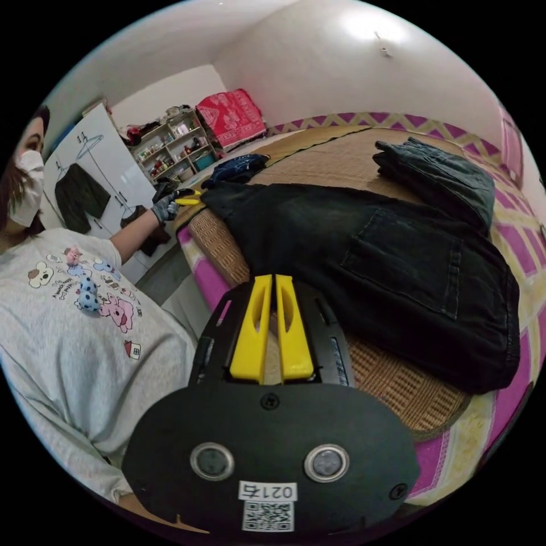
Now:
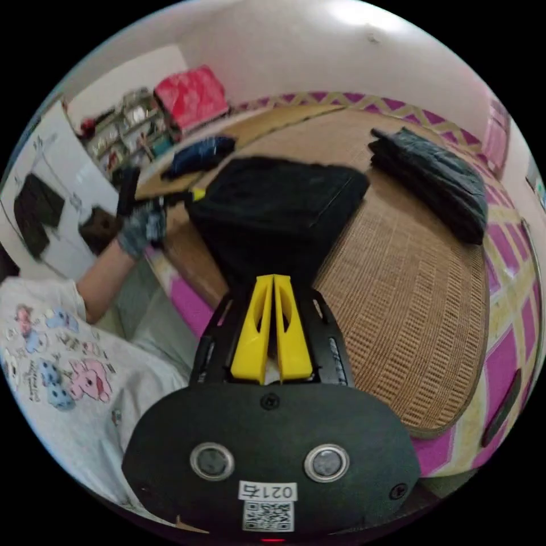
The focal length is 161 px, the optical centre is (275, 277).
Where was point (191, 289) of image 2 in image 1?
[212, 269]
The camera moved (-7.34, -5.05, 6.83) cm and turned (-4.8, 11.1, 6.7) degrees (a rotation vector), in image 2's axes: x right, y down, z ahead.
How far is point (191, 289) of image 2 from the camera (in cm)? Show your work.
Same point in image 1: (212, 269)
Lens distortion: too large to triangulate
Estimated depth ≈ 27.2 cm
